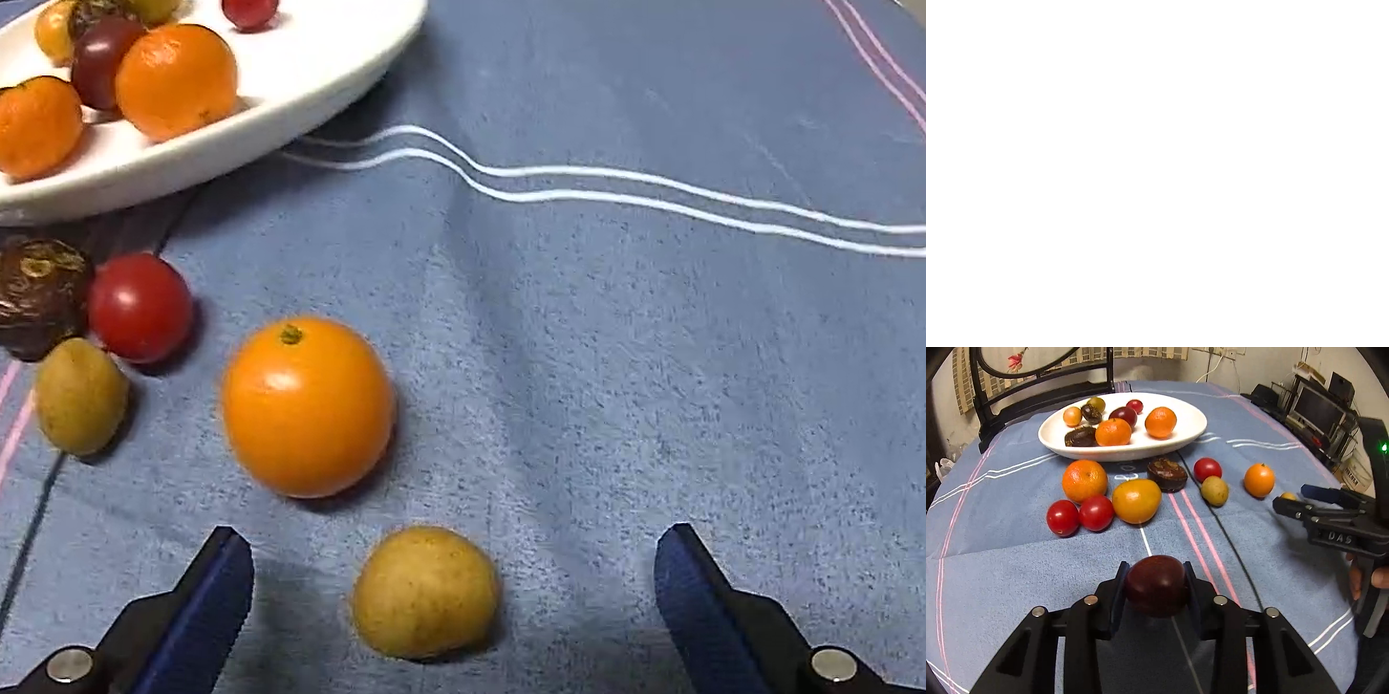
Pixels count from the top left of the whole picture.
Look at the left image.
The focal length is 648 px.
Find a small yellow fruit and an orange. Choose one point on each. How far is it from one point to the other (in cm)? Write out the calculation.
Small yellow fruit: at (424, 594), depth ≈ 11.1 cm
Orange: at (308, 404), depth ≈ 12.1 cm
Difference across the image ≈ 4.0 cm
Depth difference = 12.1 - 11.1 = 1.0 cm
Straight-line distance = sqrt(difference across the image^2 + depth difference^2) = sqrt(4.0^2 + 1.0^2) = 4.1 cm
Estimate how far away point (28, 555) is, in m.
0.131
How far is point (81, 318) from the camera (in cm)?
16.9
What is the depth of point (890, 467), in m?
0.140
